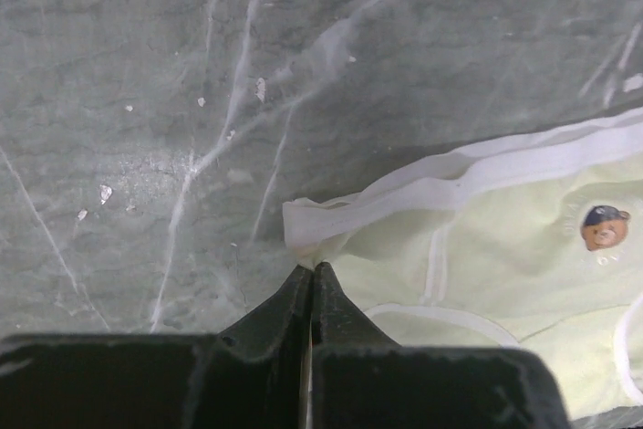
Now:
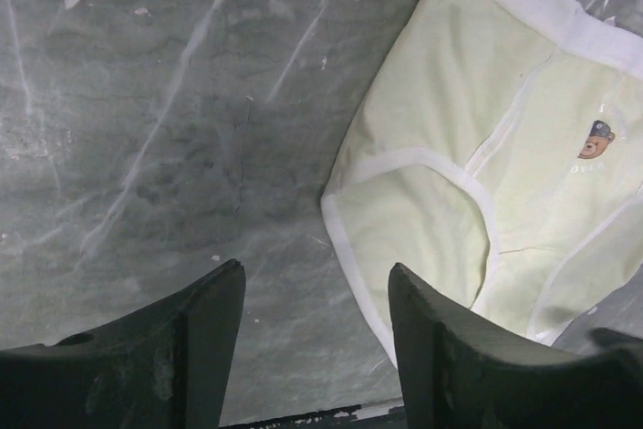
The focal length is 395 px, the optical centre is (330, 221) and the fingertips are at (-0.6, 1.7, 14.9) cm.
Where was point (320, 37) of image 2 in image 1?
[281, 187]
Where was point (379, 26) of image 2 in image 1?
[337, 164]
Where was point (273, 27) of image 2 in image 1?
[237, 193]
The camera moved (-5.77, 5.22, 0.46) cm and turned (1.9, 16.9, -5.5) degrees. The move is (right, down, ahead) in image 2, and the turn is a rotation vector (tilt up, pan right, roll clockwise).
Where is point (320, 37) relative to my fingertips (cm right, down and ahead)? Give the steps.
Same point in image 1: (281, 187)
Lens distortion: small
With the camera's turn undone = (281, 187) rotated by (-1.9, -16.9, 5.5) degrees = (158, 187)
Shift in x = 158 − 320 = -162 px
Pixels from centre = 158 − 330 = -172 px
Depth = (focal length × move right − pixels from centre × move ahead) / shift = (395 × (-5.77) − (-172) × 0.46) / (-162) = (-2279.15 − (-79.12)) / (-162) = -2200.03 / (-162) = 13.6 cm
Right of the camera = (x − centre x) × depth / focal length = (320 − 330) × 13.6 / 395 = -0.3 cm
Down from the camera = (y − centre y) × depth / focal length = (37 − 221) × 13.6 / 395 = -6.3 cm
From the fingertips = (right, down, depth) − fingertips = (-0.3, -6.3, 13.6) − (-0.6, 1.7, 14.9) = (0.3, -8.0, -1.3) cm
Would the fingertips close on that exact spot? no
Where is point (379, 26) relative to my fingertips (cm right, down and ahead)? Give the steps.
Same point in image 1: (337, 164)
Lens distortion: small
With the camera's turn undone = (337, 164) rotated by (-1.9, -16.9, 5.5) degrees = (223, 171)
Shift in x = 223 − 379 = -156 px
Pixels from centre = 223 − 330 = -107 px
Depth = (focal length × move right − pixels from centre × move ahead) / shift = (395 × (-5.77) − (-107) × 0.46) / (-156) = (-2279.15 − (-49.22)) / (-156) = -2229.93 / (-156) = 14.3 cm
Right of the camera = (x − centre x) × depth / focal length = (379 − 330) × 14.3 / 395 = 1.8 cm
Down from the camera = (y − centre y) × depth / focal length = (26 − 221) × 14.3 / 395 = -7.1 cm
From the fingertips = (right, down, depth) − fingertips = (1.8, -7.1, 14.3) − (-0.6, 1.7, 14.9) = (2.4, -8.8, -0.6) cm
Would the fingertips close on that exact spot? no
